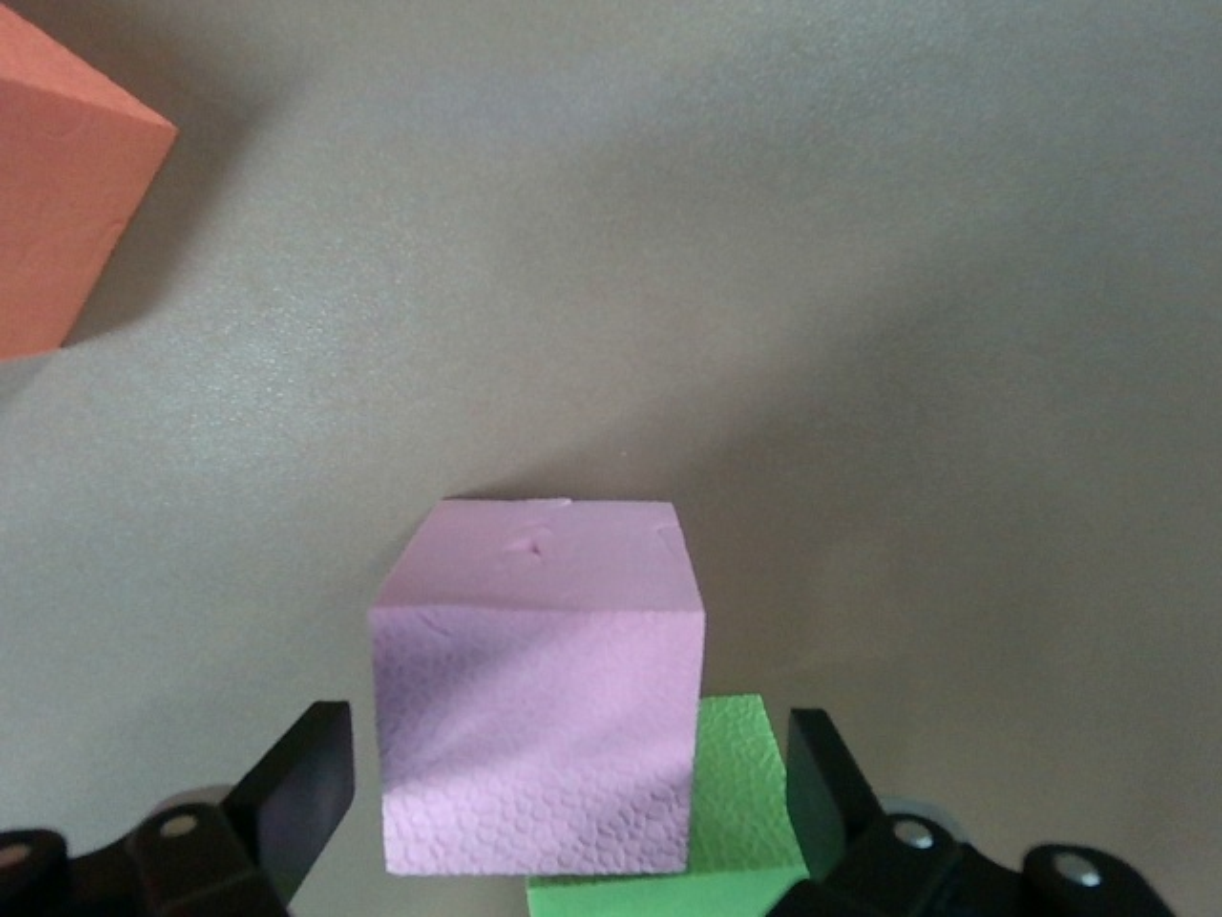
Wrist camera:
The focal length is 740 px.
Imagine looking back at the camera from the far side of the scene. Would the green block at x=745, y=860 be on your left or right compared to the pink block at x=537, y=625?
left
With a gradient filter shading the upper part of the frame, which of the green block at x=745, y=860 or the pink block at x=537, y=625 receives heavier shading?
the pink block
If a detector's box slid from the pink block at x=537, y=625 onto the green block at x=745, y=860 by mistake, did it slide left or right?
right
